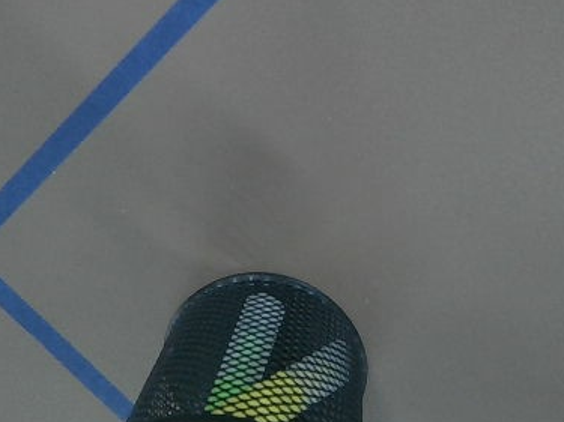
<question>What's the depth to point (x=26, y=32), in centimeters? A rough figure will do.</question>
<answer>The depth is 25cm.</answer>
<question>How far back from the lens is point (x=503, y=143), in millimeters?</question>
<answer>245mm, roughly.</answer>
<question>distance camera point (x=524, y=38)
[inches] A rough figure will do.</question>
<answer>About 9in.</answer>
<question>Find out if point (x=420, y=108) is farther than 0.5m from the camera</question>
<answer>nope</answer>
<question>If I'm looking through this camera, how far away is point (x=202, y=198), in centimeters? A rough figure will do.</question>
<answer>Point (x=202, y=198) sits about 26cm away.</answer>
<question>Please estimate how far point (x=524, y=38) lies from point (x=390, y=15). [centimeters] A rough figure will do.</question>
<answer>That's roughly 4cm.</answer>
